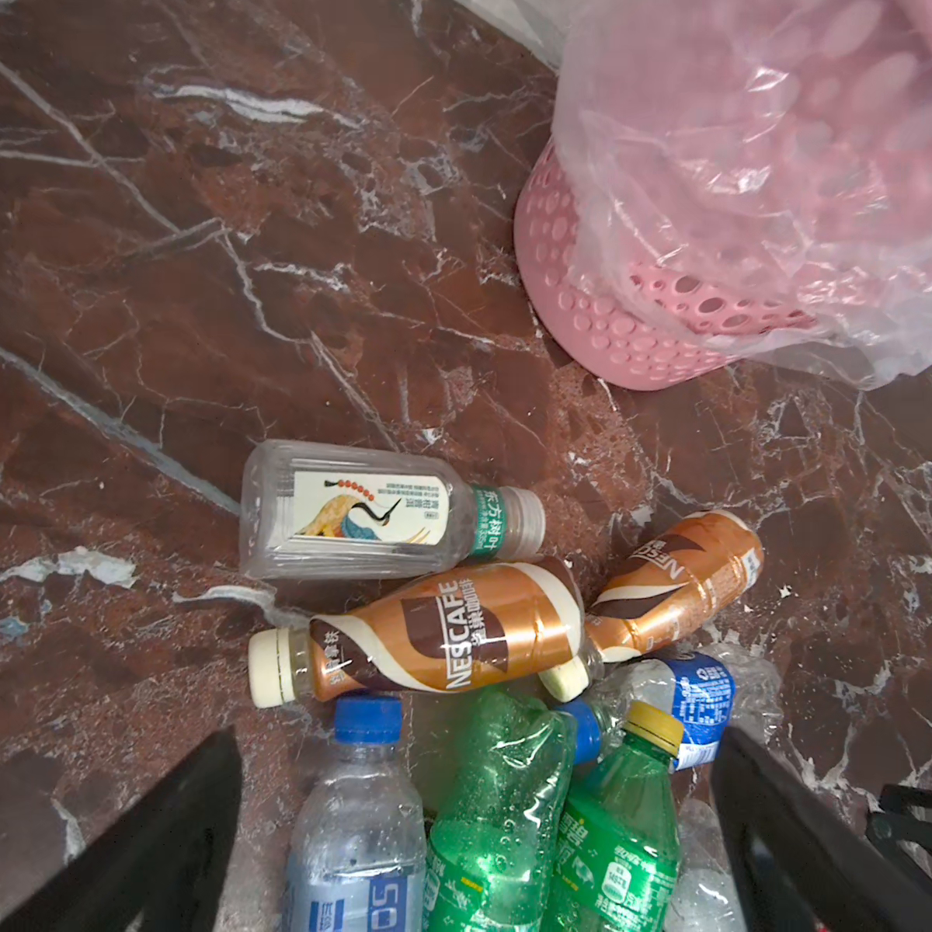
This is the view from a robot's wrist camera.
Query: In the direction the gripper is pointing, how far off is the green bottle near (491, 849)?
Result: I'd say 0.077 m.
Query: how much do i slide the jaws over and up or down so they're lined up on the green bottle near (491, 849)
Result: Move 0.009 m right and 0.164 m down.
